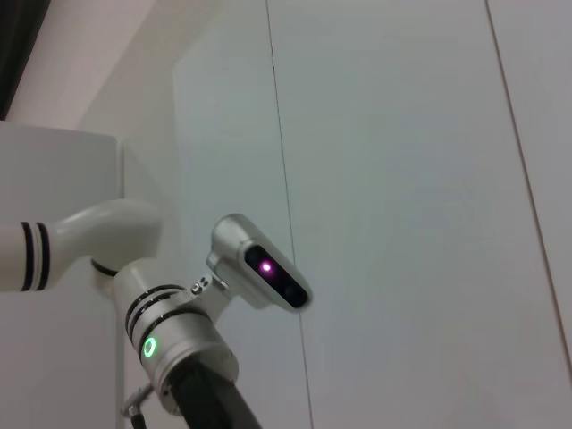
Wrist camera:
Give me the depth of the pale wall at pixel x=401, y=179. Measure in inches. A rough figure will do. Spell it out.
twenty-three inches
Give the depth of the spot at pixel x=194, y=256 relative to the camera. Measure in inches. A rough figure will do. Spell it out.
thirty-six inches
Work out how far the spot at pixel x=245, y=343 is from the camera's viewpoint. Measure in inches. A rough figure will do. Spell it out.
thirty-one inches
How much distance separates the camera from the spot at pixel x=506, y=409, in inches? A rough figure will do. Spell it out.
nineteen inches
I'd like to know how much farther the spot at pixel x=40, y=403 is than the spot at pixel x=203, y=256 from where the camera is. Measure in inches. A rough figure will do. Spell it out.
eight inches
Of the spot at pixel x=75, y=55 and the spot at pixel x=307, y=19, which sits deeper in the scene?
the spot at pixel x=75, y=55
